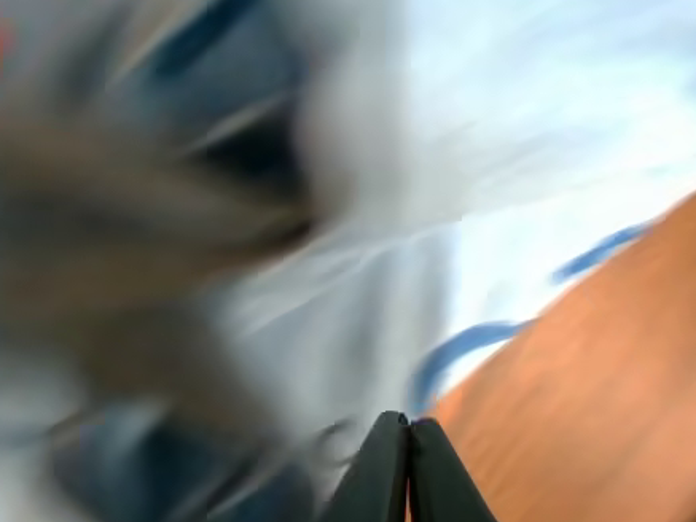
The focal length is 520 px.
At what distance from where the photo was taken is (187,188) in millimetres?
127

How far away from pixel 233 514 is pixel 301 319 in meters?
0.07

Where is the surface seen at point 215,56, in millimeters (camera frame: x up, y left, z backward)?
(45, 29, -118)

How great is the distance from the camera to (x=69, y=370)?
13.7 centimetres

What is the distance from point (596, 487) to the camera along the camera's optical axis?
0.21 meters

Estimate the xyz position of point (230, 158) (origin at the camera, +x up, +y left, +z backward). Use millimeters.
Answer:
(24, 27, -126)

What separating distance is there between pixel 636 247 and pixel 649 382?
6.5 cm

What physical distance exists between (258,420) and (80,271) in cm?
6.3

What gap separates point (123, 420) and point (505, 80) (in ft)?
0.45

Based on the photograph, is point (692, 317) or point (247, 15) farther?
point (692, 317)

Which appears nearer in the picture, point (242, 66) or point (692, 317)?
point (242, 66)

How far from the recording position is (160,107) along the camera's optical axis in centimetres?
11.9

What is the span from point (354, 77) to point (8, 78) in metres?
0.07

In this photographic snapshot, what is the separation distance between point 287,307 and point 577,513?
170mm

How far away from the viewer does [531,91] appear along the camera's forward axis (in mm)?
136

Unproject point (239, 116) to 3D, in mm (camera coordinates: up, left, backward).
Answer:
(33, 25, -124)

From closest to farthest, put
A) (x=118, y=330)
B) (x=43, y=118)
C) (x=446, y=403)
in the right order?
1. (x=43, y=118)
2. (x=118, y=330)
3. (x=446, y=403)

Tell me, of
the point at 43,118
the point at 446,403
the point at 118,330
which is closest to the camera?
the point at 43,118

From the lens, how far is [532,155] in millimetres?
143

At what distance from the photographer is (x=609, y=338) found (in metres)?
0.18

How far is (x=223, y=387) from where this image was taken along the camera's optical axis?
14.8 cm

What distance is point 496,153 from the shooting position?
141 mm

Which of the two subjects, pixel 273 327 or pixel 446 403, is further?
pixel 446 403
